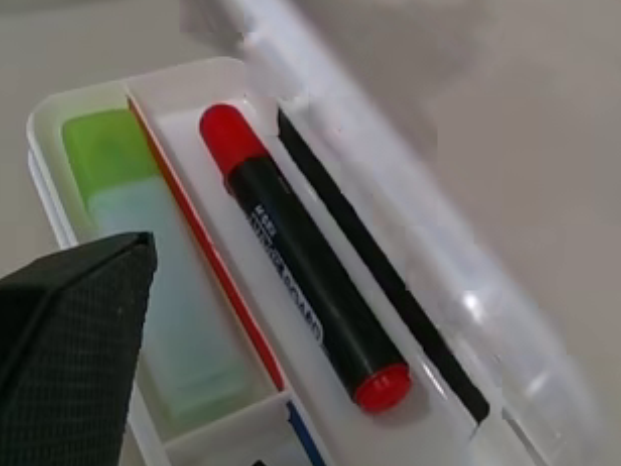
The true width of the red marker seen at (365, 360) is 1.8 cm.
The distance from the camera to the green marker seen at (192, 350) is 24.5 cm.
